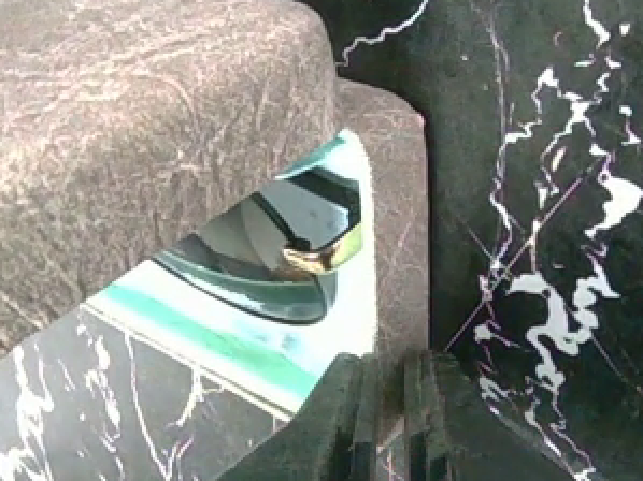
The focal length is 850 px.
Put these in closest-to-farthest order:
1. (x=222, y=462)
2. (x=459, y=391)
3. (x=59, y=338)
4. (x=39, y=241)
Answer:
1. (x=39, y=241)
2. (x=459, y=391)
3. (x=222, y=462)
4. (x=59, y=338)

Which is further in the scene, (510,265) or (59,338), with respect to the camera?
(59,338)

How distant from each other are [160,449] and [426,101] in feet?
0.53

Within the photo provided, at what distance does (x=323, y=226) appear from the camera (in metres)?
0.15

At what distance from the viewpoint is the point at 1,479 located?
38.2cm

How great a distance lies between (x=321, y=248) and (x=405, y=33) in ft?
0.14

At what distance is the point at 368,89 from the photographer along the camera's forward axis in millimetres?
137

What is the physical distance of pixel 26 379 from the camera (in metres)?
0.31

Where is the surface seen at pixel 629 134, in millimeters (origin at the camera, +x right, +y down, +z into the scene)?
(41, -14, 110)

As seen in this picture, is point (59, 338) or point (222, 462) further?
point (59, 338)

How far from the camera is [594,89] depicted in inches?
4.36

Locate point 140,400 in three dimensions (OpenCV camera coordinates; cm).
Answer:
(-5.1, 4.6, 24.9)

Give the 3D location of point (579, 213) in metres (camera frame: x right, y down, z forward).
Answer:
(0.038, -0.004, 0.120)

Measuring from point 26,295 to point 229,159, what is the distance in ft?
0.10

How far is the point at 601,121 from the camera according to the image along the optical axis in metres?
0.11

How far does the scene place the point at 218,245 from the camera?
0.18 metres

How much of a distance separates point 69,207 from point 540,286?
0.241 ft

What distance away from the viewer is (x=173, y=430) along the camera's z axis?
0.24 metres

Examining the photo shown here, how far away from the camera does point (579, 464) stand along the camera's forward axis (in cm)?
13.9

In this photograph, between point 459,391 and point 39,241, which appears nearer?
point 39,241

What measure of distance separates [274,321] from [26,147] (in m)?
0.09

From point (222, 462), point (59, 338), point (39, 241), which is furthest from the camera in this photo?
point (59, 338)

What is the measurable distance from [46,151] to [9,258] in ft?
0.04
